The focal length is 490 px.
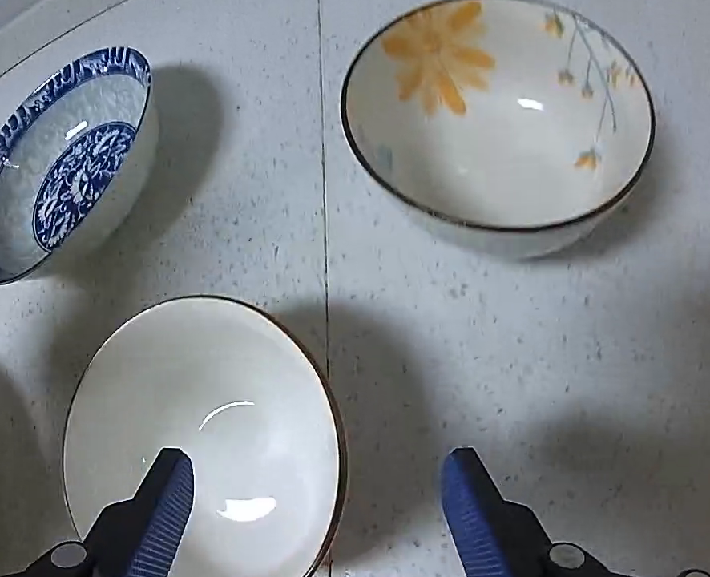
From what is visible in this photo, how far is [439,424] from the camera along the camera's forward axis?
0.194 metres

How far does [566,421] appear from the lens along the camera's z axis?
18.1cm

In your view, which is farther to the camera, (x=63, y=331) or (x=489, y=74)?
(x=63, y=331)

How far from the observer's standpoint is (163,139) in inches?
11.38

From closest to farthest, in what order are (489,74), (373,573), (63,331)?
1. (373,573)
2. (489,74)
3. (63,331)

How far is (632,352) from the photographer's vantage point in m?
0.182

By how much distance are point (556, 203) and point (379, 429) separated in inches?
5.00

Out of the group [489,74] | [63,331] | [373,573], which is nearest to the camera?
[373,573]

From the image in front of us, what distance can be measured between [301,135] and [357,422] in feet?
0.506

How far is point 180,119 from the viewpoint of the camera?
291 mm

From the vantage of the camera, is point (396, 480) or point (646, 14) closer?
point (396, 480)

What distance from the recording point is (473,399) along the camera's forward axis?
0.634 ft

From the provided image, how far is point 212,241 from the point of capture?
251mm

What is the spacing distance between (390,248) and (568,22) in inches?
5.24

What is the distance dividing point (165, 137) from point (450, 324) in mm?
213

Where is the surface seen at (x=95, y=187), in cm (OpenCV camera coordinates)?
(-16.0, -6.6, 27.3)

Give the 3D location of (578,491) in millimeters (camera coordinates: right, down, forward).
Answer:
(91, 78, 170)

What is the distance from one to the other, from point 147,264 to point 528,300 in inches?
7.85

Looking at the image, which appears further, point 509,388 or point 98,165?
point 98,165

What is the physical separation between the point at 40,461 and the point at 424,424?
0.224 meters

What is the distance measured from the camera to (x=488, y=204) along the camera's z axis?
0.217 meters

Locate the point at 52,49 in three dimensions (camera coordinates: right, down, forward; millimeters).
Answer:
(-301, -257, 394)

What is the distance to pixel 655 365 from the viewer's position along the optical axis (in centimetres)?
17.8
